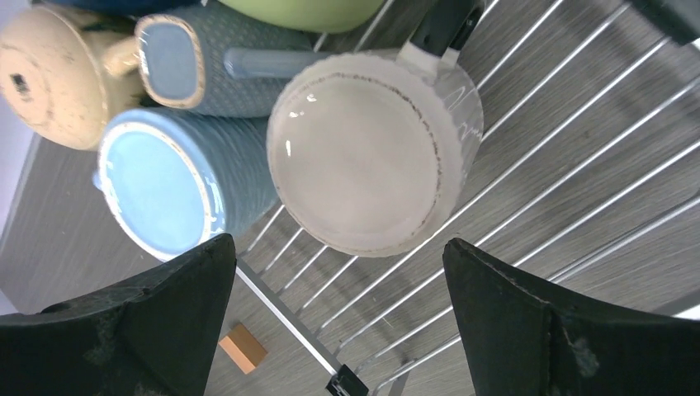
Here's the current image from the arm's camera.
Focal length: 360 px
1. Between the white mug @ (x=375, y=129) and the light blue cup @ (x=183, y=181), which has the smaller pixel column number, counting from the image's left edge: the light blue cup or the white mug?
the light blue cup
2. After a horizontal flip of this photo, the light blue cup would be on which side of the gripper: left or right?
right
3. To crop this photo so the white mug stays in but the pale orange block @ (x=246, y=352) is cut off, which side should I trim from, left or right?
left
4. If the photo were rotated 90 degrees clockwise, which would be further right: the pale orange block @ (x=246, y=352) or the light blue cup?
the light blue cup
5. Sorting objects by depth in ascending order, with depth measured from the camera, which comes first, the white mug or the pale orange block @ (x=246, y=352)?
the white mug
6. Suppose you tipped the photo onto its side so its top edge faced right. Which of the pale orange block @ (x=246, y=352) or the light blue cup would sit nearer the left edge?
the pale orange block
